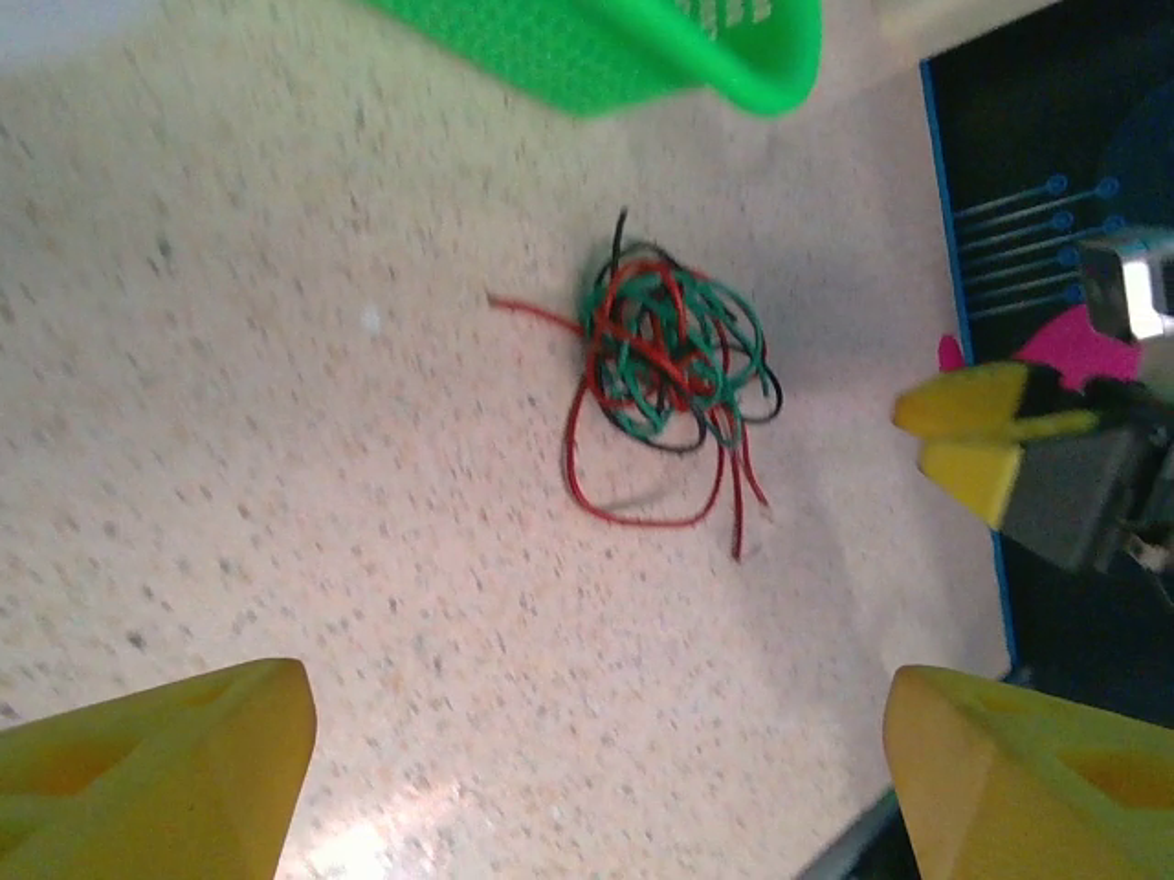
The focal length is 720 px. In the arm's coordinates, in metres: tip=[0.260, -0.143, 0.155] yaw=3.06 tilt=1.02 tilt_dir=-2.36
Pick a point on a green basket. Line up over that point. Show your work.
Green basket: at (589, 55)
Going straight down, the gripper lands at: (209, 651)
Offset right in the picture: about 0.081 m
Offset up in the picture: about 0.202 m
Picture right, in the arm's axes = (cos(yaw), sin(yaw)) = (cos(3.06), sin(3.06)) = (-0.997, 0.082)
Picture up, in the arm's axes = (-sin(yaw), cos(yaw)) = (-0.082, -0.997)
Move = offset right * picture right + offset up * picture up = 0.081 * (-0.997, 0.082) + 0.202 * (-0.082, -0.997) = (-0.097, -0.195) m
Goal = tip + move = (0.260, -0.143) + (-0.097, -0.195) = (0.163, -0.338) m
Distance to move = sqrt((-0.097)^2 + (-0.195)^2) = 0.218 m
Lined up before moving (within 0.02 m)? 0.218 >= 0.02, so no
